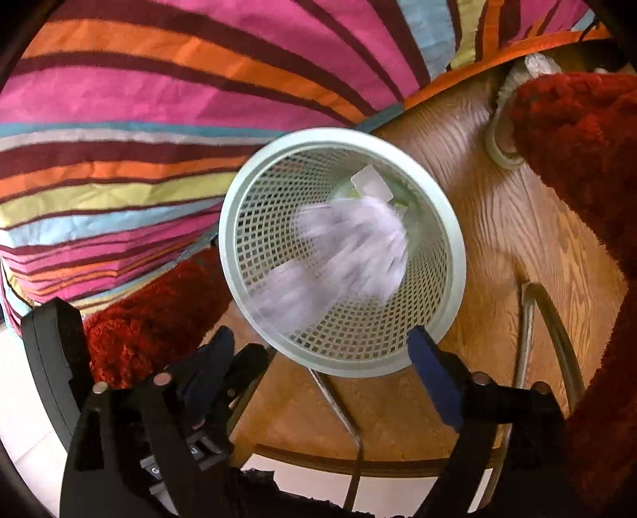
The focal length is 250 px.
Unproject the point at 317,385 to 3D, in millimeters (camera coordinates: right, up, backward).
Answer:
(-15, -346, -624)

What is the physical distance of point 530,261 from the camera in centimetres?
31.7

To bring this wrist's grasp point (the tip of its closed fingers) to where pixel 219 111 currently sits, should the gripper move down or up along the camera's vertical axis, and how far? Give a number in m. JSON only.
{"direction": "up", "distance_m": 0.128}

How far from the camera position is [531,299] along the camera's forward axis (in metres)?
0.30

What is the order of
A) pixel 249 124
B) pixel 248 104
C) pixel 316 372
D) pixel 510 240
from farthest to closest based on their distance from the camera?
pixel 316 372 > pixel 510 240 > pixel 249 124 > pixel 248 104

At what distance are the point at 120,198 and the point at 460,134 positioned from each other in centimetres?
43.7

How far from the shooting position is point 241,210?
250 millimetres

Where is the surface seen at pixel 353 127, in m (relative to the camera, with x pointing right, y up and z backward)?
(0.034, 0.151, -0.242)

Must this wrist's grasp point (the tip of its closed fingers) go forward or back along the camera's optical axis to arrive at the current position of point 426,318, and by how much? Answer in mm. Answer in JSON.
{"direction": "forward", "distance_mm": 90}

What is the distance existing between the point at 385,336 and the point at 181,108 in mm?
283

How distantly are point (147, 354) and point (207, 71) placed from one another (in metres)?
0.28

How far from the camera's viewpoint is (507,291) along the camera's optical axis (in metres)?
0.35

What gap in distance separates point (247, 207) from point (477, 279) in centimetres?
38.8

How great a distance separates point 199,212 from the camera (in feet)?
0.84

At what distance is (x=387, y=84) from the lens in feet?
0.53

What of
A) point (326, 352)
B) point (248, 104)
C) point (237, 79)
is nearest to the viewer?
point (237, 79)

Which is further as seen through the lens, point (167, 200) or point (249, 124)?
point (167, 200)

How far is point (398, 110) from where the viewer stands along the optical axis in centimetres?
23.6

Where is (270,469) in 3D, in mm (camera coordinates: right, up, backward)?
(-255, -1016, -856)

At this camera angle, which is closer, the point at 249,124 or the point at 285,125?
the point at 249,124

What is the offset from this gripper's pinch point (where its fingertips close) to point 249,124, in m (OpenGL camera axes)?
(-0.054, 0.135, -0.020)

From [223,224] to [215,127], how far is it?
0.13 meters

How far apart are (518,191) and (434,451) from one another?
809 millimetres

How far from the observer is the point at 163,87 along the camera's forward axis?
7.7cm

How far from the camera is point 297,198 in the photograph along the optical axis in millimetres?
327

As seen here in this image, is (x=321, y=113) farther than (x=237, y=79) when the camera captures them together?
Yes

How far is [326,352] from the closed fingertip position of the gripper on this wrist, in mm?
169
